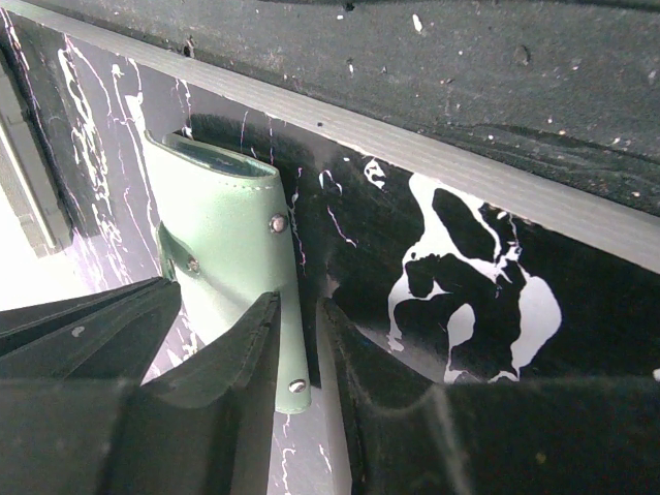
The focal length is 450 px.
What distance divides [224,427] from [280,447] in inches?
8.61

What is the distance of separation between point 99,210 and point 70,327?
8.09 inches

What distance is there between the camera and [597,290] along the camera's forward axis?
8.2cm

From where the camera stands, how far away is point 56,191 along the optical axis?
39.6cm

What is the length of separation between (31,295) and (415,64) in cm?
69.6

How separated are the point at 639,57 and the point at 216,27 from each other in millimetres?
129

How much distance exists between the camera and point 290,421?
0.22 m

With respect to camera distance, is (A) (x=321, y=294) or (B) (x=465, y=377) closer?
(B) (x=465, y=377)

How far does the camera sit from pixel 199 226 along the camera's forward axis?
15.9 centimetres

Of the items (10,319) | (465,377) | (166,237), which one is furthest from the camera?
(166,237)

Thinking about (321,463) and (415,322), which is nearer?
(415,322)

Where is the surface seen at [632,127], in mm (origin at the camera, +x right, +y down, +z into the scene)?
(54, -21, 82)

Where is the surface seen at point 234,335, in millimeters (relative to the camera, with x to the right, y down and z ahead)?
(-22, 20, 102)

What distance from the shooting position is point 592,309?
0.277 ft

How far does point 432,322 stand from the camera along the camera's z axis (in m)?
0.12

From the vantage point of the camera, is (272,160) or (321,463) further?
(321,463)

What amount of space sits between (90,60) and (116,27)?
20 millimetres

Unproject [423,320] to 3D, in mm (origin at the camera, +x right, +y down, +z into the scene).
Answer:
(25, 19, 120)

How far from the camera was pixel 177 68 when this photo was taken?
0.534ft

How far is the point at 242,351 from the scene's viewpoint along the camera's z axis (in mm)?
92

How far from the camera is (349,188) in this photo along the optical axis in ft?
0.39

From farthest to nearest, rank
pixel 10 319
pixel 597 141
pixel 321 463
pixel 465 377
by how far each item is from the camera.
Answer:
1. pixel 321 463
2. pixel 10 319
3. pixel 465 377
4. pixel 597 141

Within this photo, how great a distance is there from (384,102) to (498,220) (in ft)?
0.15
